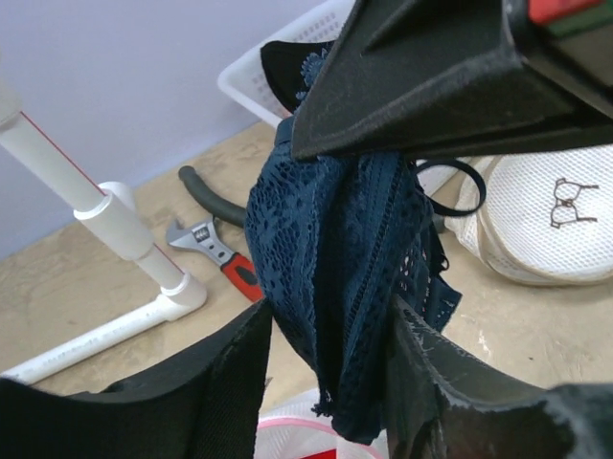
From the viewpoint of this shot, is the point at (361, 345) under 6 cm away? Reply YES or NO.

NO.

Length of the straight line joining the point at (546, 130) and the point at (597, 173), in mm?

370 mm.

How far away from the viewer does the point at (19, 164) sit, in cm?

59.7 cm.

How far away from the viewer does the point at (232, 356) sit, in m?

0.098 m.

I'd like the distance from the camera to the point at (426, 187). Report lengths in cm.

43.5 cm.

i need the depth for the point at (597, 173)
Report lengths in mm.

363 mm.

